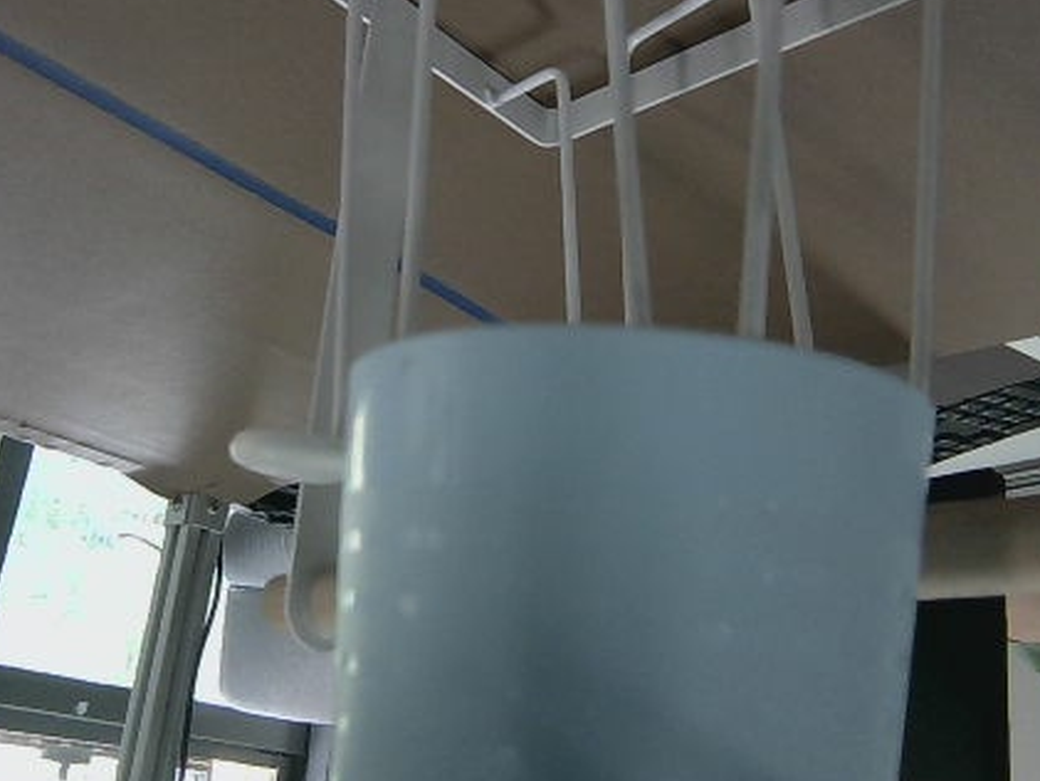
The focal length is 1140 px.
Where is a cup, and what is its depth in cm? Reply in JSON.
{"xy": [633, 544], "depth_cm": 10.2}
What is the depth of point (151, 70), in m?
0.363
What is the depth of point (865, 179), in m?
0.382
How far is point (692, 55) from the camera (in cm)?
32.6
